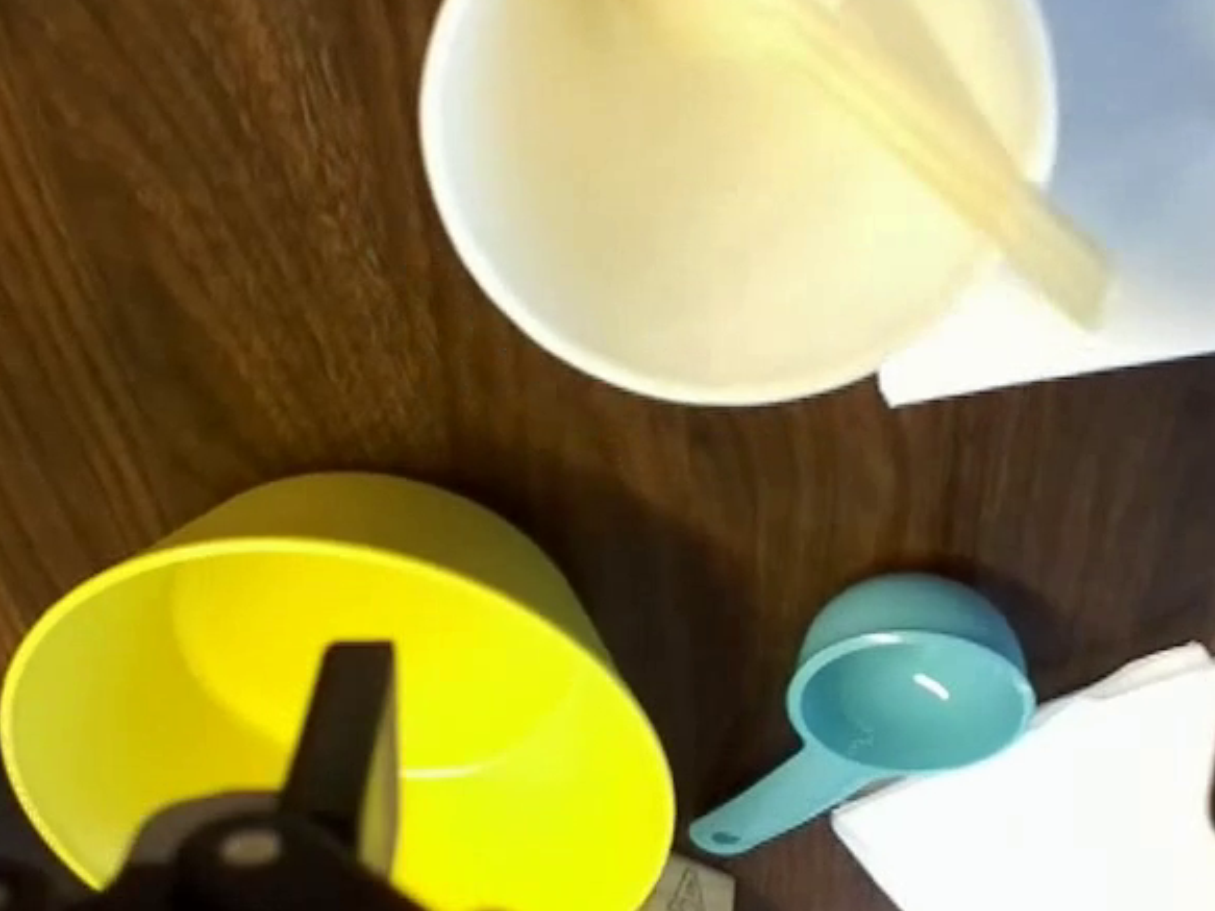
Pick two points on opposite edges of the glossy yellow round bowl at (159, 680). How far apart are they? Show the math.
Real span ≈ 15.9 cm
Opposite edges: (21, 649), (654, 739)
Span in the image = √((654 − 21)² + (739 − 649)²) = 639 px
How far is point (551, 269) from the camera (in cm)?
23.9
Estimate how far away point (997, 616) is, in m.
0.40
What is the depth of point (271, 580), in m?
0.44
